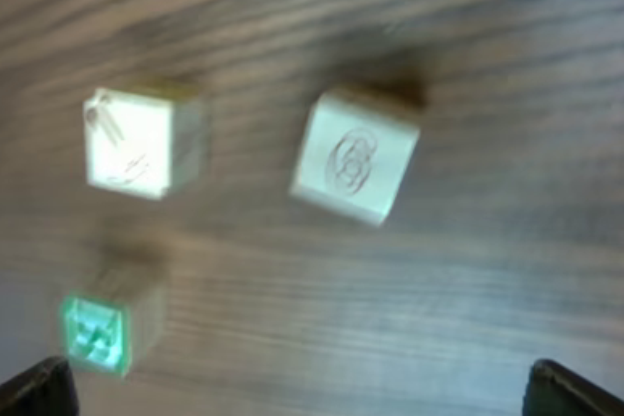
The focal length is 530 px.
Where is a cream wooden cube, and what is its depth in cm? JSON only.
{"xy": [363, 131], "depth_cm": 14.7}
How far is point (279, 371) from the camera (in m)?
0.224
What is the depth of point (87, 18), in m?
0.196
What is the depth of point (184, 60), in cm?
18.9
